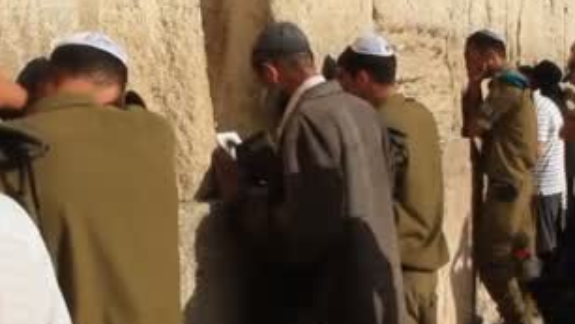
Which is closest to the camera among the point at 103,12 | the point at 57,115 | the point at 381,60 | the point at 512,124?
the point at 57,115

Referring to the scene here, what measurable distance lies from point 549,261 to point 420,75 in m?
2.75

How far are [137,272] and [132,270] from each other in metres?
0.02

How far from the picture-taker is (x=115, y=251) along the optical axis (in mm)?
2199

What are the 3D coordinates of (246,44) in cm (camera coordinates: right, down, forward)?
(-15, -42, 410)

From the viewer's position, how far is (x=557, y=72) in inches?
284

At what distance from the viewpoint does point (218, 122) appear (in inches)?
164

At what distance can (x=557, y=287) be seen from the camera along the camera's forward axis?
2.69m

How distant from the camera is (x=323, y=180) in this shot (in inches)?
123

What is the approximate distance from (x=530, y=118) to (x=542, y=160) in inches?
27.6

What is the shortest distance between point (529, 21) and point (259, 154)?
5.38m

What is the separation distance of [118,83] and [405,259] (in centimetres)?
197

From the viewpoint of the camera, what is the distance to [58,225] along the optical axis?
2.13m

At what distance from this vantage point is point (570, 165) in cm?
733

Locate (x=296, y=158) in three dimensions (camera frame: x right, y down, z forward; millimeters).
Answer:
(25, -10, 3132)

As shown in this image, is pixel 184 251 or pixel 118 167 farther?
pixel 184 251

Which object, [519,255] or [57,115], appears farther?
[519,255]

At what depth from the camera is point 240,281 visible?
3475 mm

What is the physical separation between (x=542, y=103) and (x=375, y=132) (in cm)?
335

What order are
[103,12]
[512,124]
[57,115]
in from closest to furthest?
1. [57,115]
2. [103,12]
3. [512,124]

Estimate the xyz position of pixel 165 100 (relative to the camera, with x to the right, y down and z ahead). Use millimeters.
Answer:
(-343, -174, 3230)

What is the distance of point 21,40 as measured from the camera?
261 centimetres

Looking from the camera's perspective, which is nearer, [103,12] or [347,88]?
[103,12]
